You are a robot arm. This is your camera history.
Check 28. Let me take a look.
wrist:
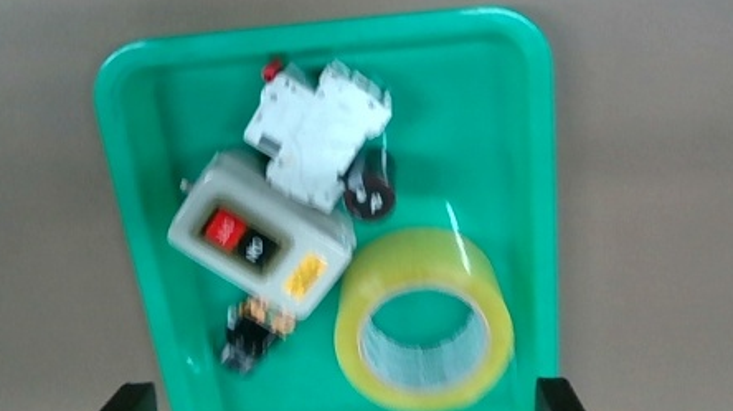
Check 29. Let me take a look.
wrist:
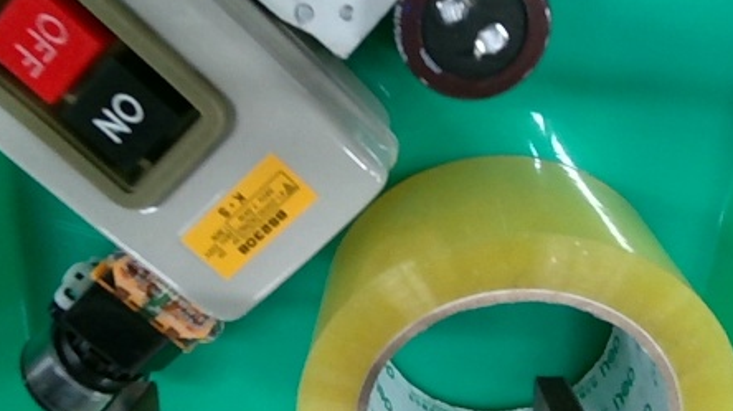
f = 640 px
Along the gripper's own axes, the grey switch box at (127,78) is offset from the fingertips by 0.041 meters to the left, 0.080 meters up and 0.033 meters back.
